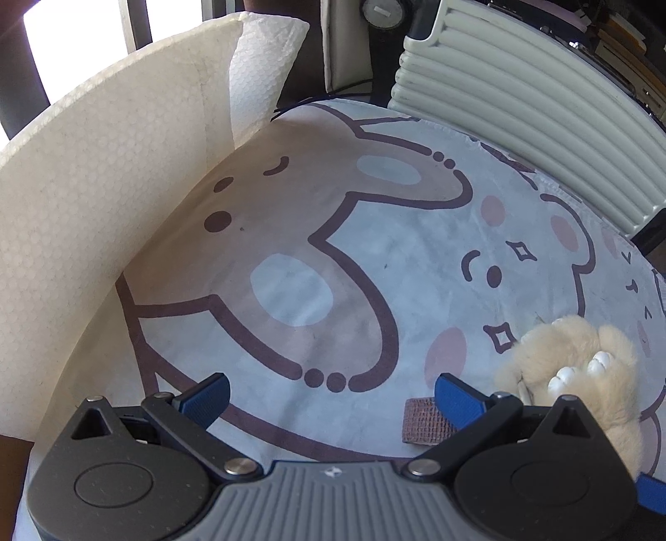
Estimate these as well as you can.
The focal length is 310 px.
Question: If I'm looking through this camera, how far away is the cream open box seen at (96, 200)?
Answer: Approx. 15.2 centimeters.

Question: What's the distance from my viewpoint to the plush seen at (583, 375)?
Answer: Approx. 15.1 centimeters.

Question: is the roll seen at (423, 420) further away than 10 centimeters from cam
Answer: Yes.

Question: Between pixel (420, 61) and pixel (400, 277), what's closest to the camera?
Answer: Pixel (400, 277).

Question: how much behind pixel (112, 246) is pixel (227, 203)
Answer: Approx. 6.0 centimeters.

